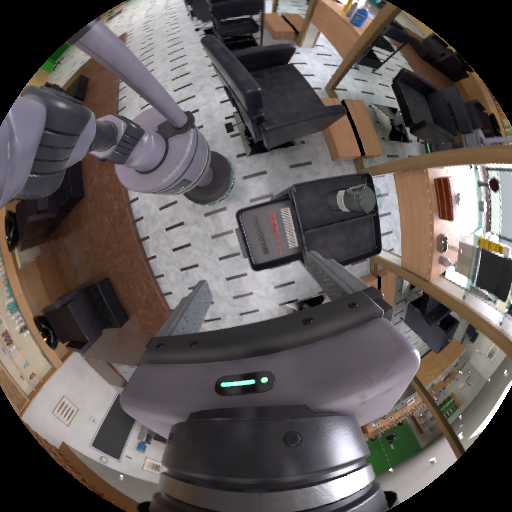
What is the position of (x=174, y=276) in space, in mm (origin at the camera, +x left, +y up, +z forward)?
(826, -208, 1611)

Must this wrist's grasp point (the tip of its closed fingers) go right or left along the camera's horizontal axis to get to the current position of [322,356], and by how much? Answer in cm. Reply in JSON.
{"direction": "right", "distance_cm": 1.9}

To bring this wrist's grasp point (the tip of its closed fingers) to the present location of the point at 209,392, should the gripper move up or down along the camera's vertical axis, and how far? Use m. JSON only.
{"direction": "down", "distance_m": 0.020}

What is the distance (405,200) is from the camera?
0.878 m

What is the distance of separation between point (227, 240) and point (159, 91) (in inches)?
52.16

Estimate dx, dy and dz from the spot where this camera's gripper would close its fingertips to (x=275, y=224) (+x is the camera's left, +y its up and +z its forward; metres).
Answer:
(-0.088, 0.167, 0.597)

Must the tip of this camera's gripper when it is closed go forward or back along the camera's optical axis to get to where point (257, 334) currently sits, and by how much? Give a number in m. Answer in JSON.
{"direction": "back", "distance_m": 0.120}

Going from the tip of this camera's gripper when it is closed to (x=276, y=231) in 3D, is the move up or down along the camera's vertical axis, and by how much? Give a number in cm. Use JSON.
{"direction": "up", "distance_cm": 13.5}

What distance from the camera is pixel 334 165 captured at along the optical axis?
1.332 metres

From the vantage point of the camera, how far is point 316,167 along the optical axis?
1.343m

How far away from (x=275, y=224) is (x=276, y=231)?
33mm

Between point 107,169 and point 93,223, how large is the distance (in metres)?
0.640

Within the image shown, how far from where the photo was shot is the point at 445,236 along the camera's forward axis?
643mm

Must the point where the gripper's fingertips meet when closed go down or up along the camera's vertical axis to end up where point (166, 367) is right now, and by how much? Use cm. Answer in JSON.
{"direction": "down", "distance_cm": 2.3}

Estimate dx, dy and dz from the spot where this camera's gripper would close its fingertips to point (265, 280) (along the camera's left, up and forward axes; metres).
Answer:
(-0.089, -0.211, 1.444)

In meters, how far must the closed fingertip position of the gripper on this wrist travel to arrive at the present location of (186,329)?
0.094

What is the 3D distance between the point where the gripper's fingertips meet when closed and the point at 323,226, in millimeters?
511

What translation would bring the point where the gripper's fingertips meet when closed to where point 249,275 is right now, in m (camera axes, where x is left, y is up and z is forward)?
(0.062, -0.161, 1.428)
